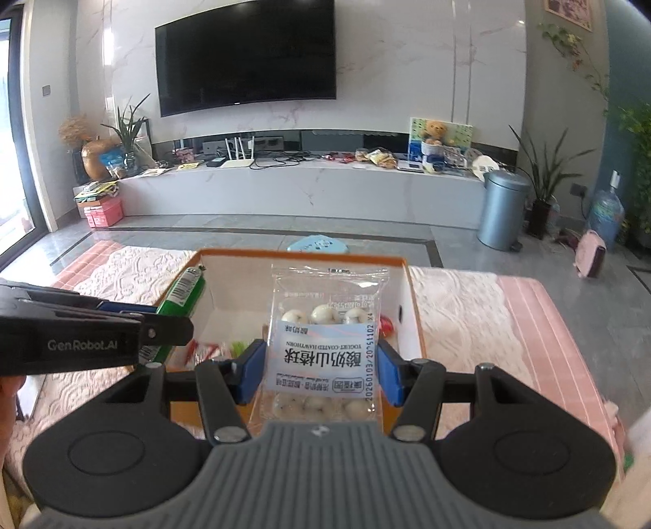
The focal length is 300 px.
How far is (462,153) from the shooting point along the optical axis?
154.3 cm

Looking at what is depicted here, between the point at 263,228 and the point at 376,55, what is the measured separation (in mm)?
1183

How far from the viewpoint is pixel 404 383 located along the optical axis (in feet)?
0.305

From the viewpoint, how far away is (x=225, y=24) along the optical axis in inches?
49.05

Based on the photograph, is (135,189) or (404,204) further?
(135,189)

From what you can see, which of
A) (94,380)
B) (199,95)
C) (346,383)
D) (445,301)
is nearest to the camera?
(346,383)

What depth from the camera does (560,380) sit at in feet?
1.051

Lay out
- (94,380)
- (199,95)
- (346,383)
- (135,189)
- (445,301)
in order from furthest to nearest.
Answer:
(135,189) → (199,95) → (445,301) → (94,380) → (346,383)

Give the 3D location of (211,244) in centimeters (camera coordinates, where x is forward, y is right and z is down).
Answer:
(151.6, -57.6, -15.9)

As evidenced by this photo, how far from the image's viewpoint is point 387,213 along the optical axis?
1656 millimetres

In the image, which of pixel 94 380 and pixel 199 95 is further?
pixel 199 95

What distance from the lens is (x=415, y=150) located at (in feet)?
5.320

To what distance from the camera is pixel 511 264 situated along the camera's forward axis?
1313mm

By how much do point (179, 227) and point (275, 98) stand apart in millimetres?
949

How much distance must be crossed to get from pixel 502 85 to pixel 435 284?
1.620 metres

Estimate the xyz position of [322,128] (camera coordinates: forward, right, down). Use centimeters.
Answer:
(166.8, 0.4, -87.0)

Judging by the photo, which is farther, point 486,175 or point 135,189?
point 135,189

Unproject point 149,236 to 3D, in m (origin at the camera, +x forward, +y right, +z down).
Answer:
(1.632, -1.052, -0.234)

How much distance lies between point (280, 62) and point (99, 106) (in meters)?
1.572

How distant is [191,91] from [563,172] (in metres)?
2.416

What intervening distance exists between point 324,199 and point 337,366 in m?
1.610

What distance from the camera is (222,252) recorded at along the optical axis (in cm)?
40.3

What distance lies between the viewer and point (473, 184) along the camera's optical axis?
4.796ft
